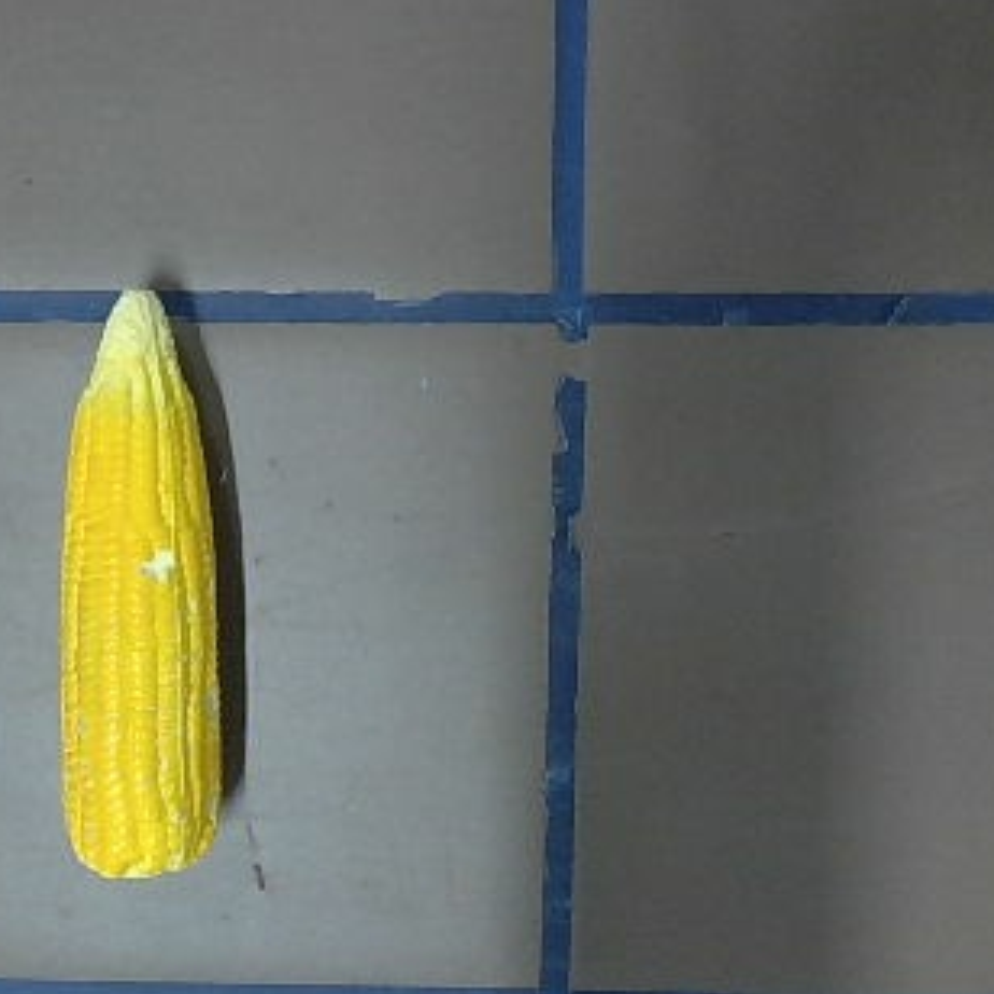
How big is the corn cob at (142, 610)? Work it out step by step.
Physical size ≈ 18.6 cm
Edges: (142, 292), (142, 876)
Size in the image = 876 - 292 = 584 px
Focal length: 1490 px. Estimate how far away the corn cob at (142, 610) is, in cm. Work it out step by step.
Depth = focal length · physical size / size in the image = 1490 · 18.6 / 584 = 47.5 cm
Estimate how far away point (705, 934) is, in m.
0.51
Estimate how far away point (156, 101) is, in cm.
47.1
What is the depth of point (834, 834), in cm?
50.5
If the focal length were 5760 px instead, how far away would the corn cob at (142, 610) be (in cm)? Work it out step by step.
Depth = focal length · physical size / size in the image = 5760 · 18.6 / 584 = 183.5 cm
